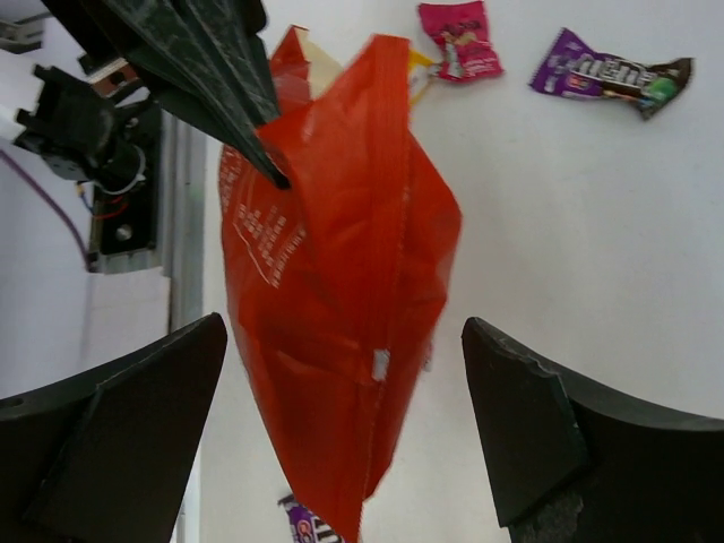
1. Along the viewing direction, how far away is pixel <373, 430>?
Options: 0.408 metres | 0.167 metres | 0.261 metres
0.167 metres
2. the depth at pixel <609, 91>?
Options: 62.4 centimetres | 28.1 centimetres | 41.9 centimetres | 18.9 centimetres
41.9 centimetres
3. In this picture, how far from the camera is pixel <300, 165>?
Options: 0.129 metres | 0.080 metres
0.129 metres
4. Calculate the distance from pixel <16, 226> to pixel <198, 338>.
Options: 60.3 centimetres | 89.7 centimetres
60.3 centimetres
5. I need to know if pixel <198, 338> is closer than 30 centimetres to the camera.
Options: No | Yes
Yes
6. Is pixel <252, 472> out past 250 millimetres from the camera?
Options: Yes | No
Yes
